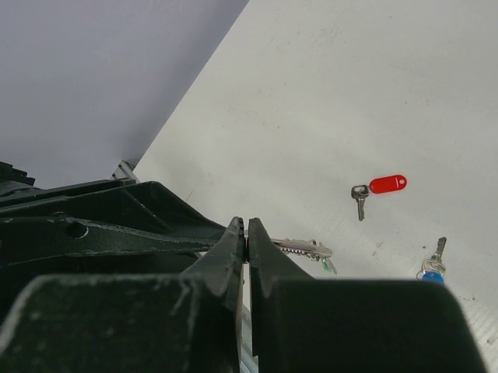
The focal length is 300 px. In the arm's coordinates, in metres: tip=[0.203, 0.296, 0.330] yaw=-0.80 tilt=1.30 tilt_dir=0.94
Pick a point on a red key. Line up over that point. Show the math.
Red key: at (393, 183)
Spot straight below the gripper: (371, 275)
Gap right in the image ≈ 0.046 m
Gap up in the image ≈ 0.122 m
Image right, in the arm's axes = (cos(yaw), sin(yaw)) = (cos(-0.80), sin(-0.80)) = (0.697, -0.717)
Image up, in the arm's axes = (-sin(yaw), cos(yaw)) = (0.717, 0.697)
Move = gap right × image right + gap up × image up = 0.046 × (0.697, -0.717) + 0.122 × (0.717, 0.697) = (0.120, 0.052) m
Target = tip + move = (0.203, 0.296) + (0.120, 0.052) = (0.323, 0.348) m
Distance to move = √(0.120² + 0.052²) = 0.131 m
Lined up before moving (within 0.02 m)? 0.131 ≥ 0.02, so no
